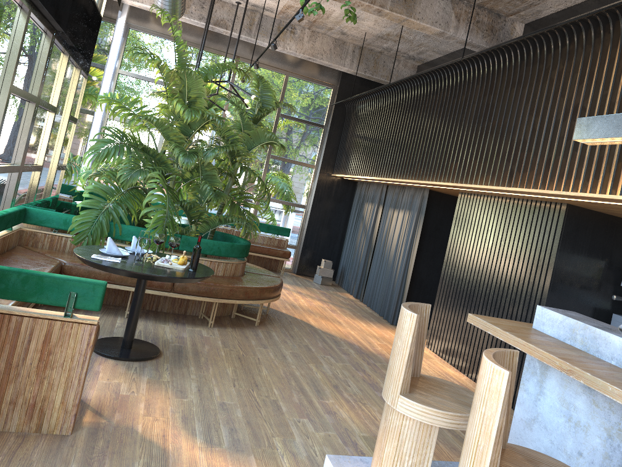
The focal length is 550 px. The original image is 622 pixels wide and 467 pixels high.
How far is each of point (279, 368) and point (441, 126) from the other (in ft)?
11.7

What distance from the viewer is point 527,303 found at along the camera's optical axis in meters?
5.25

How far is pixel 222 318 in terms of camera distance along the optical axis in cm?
637

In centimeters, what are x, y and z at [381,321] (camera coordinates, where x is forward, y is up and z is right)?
(803, -128, 104)

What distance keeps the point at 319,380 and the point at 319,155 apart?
645cm

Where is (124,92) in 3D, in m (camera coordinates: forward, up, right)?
(9.82, 2.49, -3.28)

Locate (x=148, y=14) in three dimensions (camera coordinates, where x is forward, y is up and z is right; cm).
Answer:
(965, 385, -285)

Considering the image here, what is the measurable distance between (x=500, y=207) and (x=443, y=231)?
206 centimetres

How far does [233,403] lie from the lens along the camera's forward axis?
410cm

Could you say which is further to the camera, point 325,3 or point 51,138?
point 325,3

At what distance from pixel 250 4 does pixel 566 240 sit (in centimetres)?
654

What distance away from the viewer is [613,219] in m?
5.09

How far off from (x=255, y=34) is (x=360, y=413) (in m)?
7.08

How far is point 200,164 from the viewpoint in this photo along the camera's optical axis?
6.46m

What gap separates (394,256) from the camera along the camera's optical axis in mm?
8317

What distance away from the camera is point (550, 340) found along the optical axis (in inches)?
125

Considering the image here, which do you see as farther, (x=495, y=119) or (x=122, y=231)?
(x=122, y=231)

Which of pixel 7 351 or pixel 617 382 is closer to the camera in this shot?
pixel 617 382

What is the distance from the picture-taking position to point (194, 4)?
9073mm

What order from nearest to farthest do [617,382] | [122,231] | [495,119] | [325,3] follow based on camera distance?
[617,382], [495,119], [122,231], [325,3]

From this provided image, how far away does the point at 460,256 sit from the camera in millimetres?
6599

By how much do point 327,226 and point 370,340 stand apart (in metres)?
4.30

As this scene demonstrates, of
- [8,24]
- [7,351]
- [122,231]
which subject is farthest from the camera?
[122,231]
